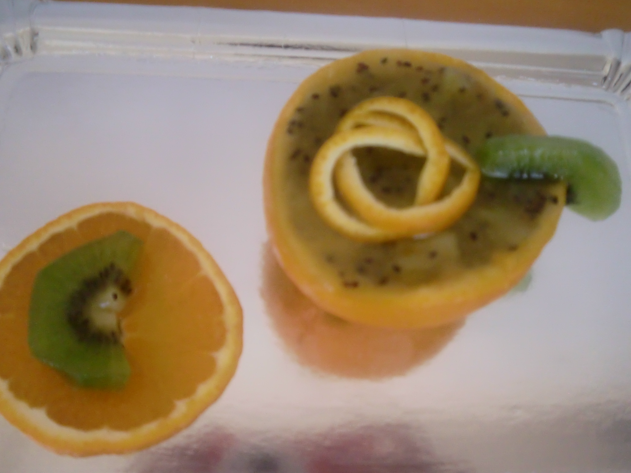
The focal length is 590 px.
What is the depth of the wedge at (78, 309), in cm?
17.2
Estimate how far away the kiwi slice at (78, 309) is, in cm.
17.2
